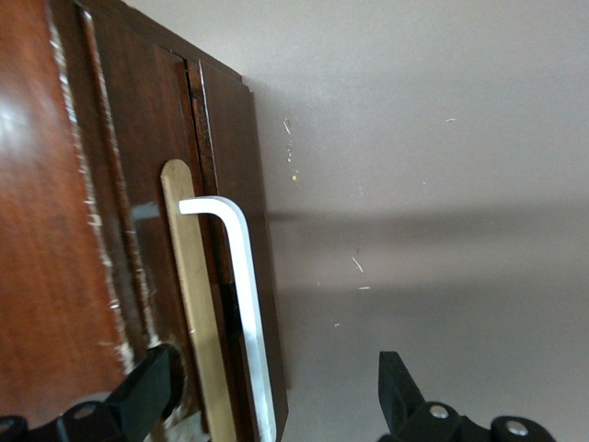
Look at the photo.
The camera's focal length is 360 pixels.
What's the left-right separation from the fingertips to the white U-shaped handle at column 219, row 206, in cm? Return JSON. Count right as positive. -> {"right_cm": -2.8}
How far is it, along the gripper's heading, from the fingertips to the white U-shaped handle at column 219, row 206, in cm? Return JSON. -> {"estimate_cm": 1.9}
